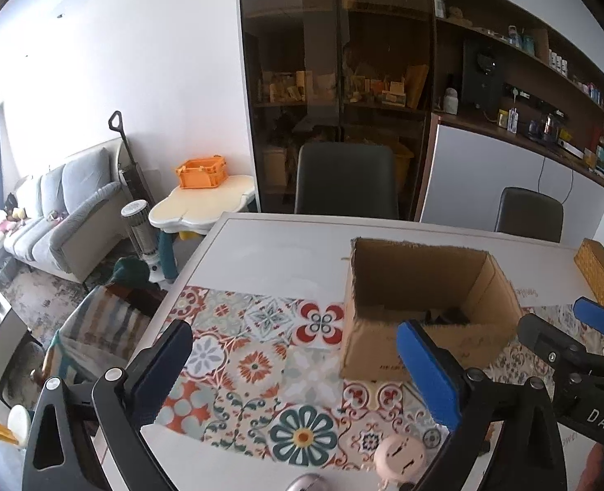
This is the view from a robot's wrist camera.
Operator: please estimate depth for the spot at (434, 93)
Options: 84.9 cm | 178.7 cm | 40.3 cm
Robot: 84.9 cm
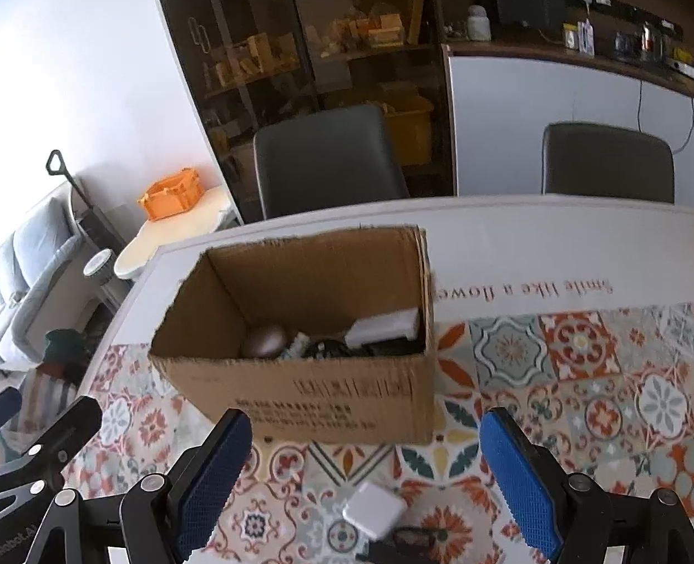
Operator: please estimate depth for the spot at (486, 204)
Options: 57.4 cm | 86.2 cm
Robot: 57.4 cm
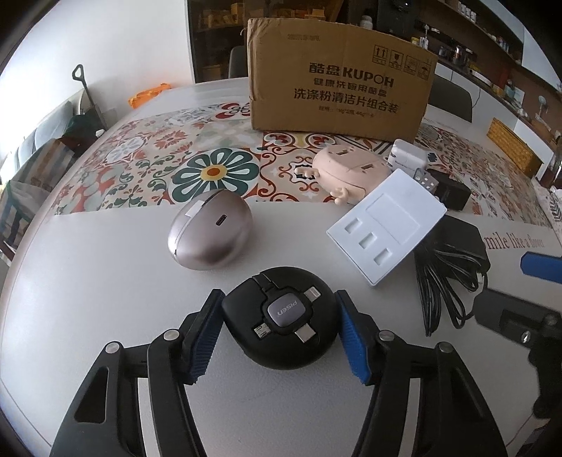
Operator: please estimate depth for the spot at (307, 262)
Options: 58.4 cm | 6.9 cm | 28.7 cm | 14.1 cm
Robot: 14.1 cm
